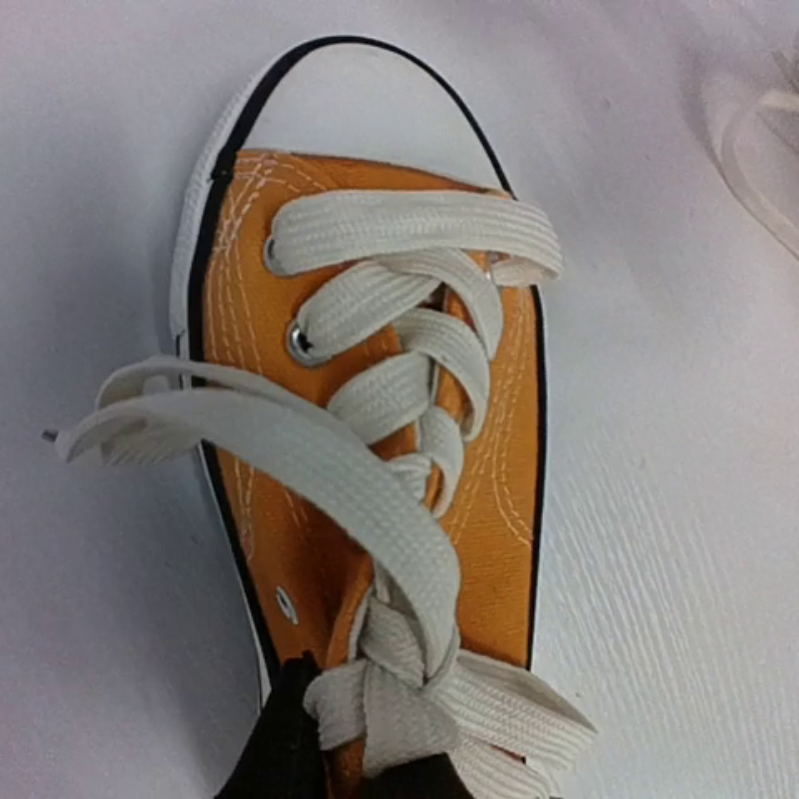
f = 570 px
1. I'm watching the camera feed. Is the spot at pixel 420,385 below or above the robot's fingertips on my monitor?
above
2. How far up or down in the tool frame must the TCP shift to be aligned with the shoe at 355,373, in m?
0.047 m up
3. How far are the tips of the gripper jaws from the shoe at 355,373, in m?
0.055 m
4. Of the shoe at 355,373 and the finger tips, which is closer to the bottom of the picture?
the finger tips
